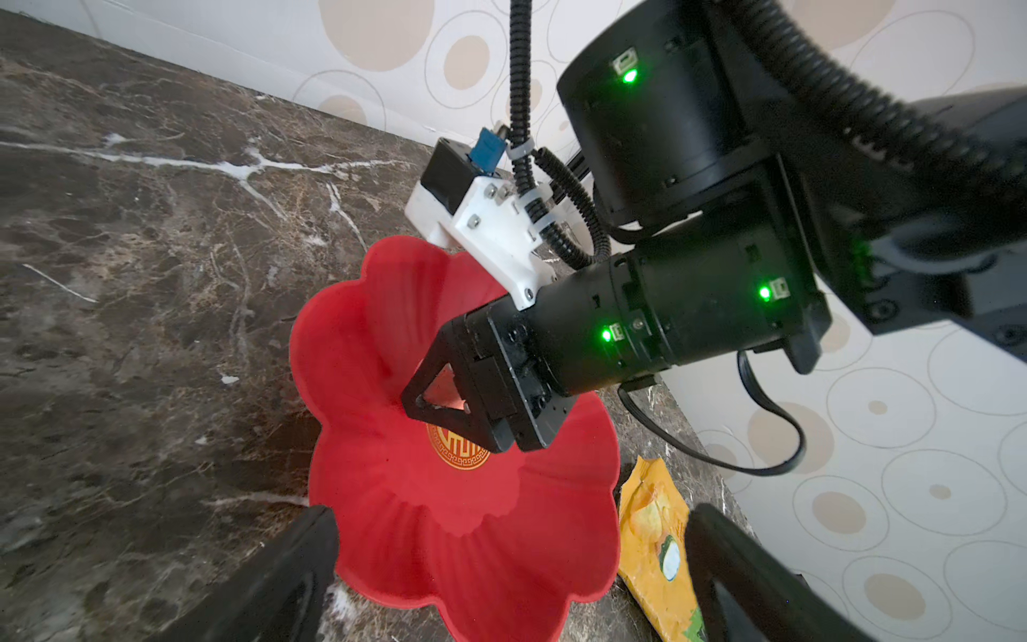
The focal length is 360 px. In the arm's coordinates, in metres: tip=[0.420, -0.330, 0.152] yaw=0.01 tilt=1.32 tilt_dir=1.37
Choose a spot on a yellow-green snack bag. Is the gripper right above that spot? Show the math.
Yellow-green snack bag: at (650, 534)
Where the gripper would land: (369, 582)
Error right in the picture ≈ 0.263 m
Error up in the picture ≈ 0.069 m
Picture right, in the arm's axes = (cos(yaw), sin(yaw)) = (cos(0.01), sin(0.01)) = (1.000, 0.010)
Picture up, in the arm's axes = (-sin(yaw), cos(yaw)) = (-0.010, 1.000)
Move = error right × picture right + error up × picture up = 0.263 × (1.000, 0.010) + 0.069 × (-0.010, 1.000) = (0.262, 0.072) m
Goal = tip + move = (0.420, -0.330) + (0.262, 0.072) = (0.682, -0.258) m
Length of the move = √(0.262² + 0.072²) = 0.272 m
Lined up (within 0.02 m)? 0.272 ≥ 0.02, so no
